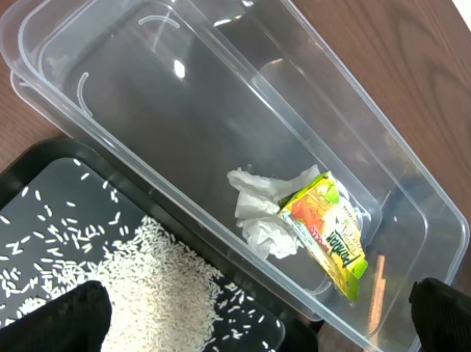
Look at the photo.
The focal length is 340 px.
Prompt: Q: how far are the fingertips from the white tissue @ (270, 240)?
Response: 17.0 cm

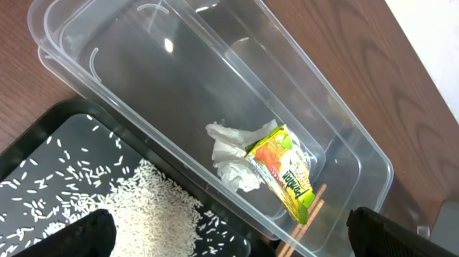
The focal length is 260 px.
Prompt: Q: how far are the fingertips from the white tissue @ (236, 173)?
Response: 16.8 cm

